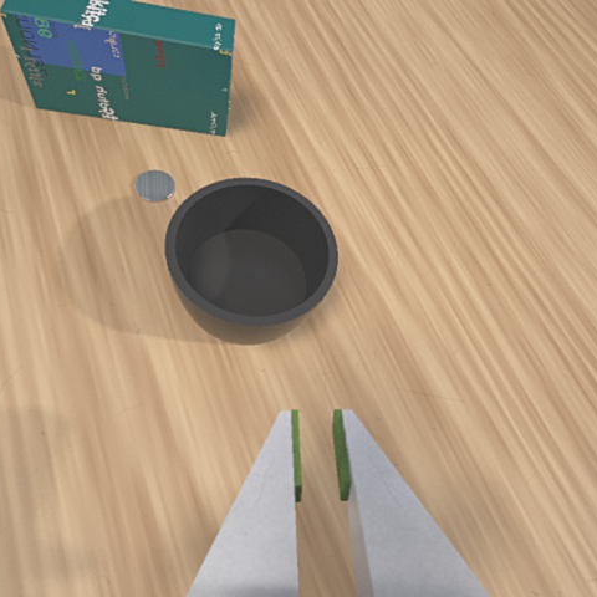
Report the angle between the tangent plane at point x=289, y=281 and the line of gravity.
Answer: ~90 deg
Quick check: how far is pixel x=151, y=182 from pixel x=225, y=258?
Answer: ~6.0 cm
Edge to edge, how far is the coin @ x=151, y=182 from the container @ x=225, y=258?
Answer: ~3.0 cm
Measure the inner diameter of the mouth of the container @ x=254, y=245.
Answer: ~6.5 cm
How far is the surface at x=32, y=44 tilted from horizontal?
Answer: ~90 deg
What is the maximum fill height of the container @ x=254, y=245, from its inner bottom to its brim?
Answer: ~3.0 cm
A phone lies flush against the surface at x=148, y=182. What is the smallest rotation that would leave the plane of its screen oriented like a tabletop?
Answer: ~0 deg
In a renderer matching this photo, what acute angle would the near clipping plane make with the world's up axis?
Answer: ~62 deg
